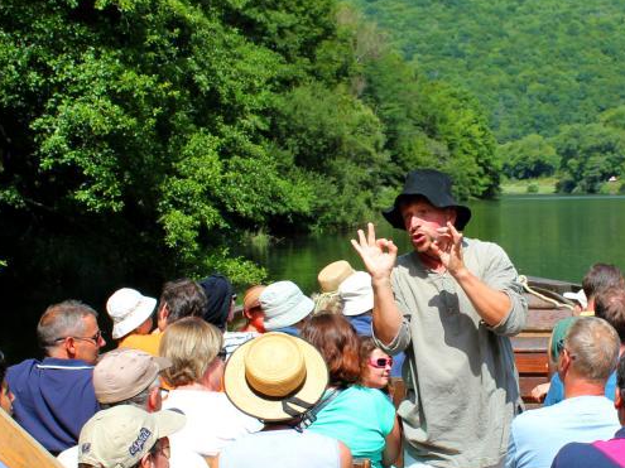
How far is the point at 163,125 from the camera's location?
17.3 m

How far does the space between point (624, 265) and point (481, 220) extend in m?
24.5

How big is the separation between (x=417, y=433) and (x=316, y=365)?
43 cm

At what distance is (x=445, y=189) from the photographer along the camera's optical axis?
384 centimetres

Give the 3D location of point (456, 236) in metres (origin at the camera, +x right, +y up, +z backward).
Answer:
(0.50, -0.01, -3.71)

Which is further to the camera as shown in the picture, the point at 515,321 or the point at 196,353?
the point at 196,353

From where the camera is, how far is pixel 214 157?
1850 centimetres

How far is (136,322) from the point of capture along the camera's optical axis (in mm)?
6348

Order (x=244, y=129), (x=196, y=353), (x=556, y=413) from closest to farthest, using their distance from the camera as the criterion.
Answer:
(x=556, y=413), (x=196, y=353), (x=244, y=129)

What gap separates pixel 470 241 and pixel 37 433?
1974mm

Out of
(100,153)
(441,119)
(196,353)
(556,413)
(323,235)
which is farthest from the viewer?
(441,119)

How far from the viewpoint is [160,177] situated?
16421 mm

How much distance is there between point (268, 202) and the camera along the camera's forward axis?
25.5m

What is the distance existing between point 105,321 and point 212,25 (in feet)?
18.6

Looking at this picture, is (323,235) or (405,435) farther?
(323,235)

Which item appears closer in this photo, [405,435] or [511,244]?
[405,435]

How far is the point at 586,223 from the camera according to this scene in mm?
55859

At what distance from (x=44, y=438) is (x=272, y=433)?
1358 mm

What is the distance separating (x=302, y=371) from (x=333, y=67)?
38.7 metres

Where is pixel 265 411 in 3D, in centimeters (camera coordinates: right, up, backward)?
(-16, -61, -371)

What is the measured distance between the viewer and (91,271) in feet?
59.6

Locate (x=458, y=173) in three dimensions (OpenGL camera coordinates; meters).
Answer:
(9.96, 4.13, -72.97)

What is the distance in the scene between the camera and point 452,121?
76.2m
